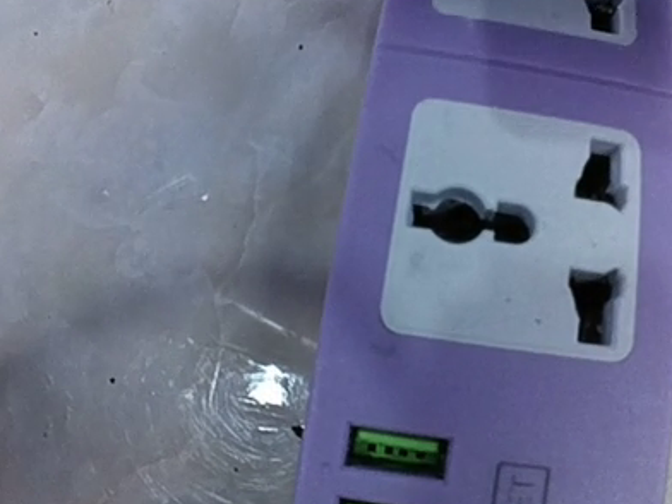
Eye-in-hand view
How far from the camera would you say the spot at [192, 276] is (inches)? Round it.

about 4 inches

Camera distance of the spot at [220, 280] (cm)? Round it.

about 11 centimetres

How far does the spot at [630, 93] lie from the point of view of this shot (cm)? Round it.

about 8 centimetres

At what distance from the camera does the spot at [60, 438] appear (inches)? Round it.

about 4 inches

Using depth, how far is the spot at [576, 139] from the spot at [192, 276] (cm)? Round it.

about 7 centimetres

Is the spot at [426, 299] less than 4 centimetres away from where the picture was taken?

no

